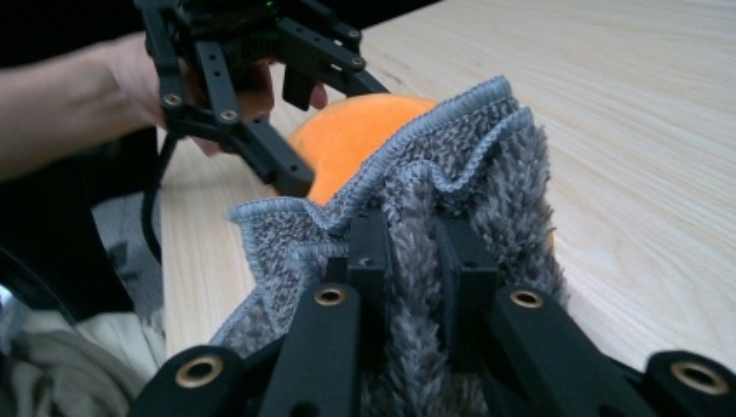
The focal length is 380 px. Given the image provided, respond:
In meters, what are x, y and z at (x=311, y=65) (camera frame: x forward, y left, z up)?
(0.199, 0.029, 0.075)

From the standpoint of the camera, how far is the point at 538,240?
0.096 meters

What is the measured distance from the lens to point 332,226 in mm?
94

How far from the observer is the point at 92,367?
299mm

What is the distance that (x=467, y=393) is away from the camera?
80 millimetres

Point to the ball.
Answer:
[348,138]

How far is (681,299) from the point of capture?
0.579 ft

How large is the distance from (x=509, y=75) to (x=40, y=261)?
0.522m

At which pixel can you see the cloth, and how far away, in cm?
(473, 183), 9.2 cm

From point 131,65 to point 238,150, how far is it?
13.2cm

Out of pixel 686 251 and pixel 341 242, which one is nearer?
pixel 341 242

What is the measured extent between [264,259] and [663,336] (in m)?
0.178

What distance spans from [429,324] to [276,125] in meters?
0.345

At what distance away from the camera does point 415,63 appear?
43.4 centimetres

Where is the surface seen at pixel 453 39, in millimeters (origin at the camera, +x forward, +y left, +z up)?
(466, -107, 210)

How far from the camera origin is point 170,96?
0.156m

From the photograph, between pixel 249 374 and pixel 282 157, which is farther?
pixel 282 157

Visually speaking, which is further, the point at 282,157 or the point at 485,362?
the point at 282,157

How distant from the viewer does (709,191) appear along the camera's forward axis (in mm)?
219
